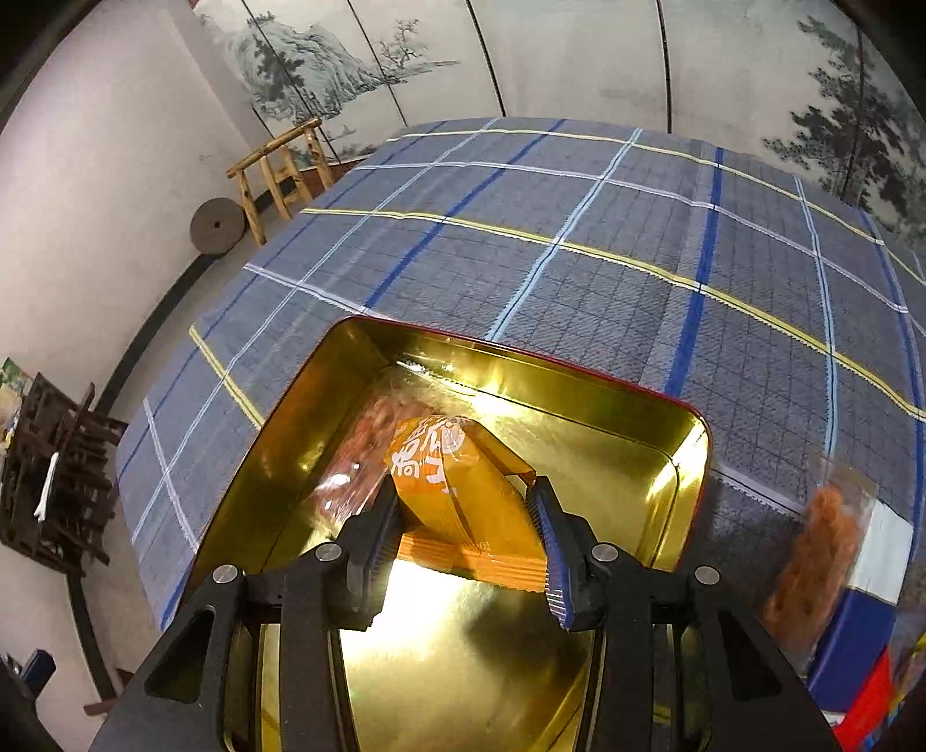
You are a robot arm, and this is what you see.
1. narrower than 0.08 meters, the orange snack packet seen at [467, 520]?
Yes.
